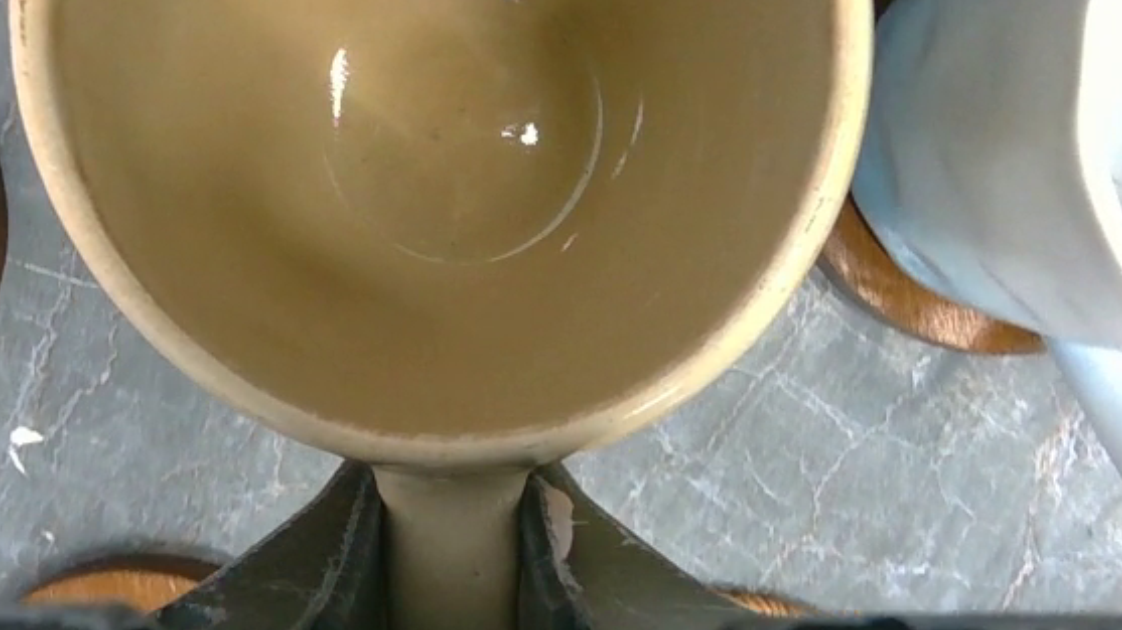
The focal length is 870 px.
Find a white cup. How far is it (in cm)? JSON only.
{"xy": [1082, 170], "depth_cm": 11.1}
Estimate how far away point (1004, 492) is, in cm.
21.7
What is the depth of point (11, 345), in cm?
21.6
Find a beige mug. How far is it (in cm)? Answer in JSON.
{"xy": [442, 95], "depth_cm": 14.1}
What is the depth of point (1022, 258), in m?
0.133
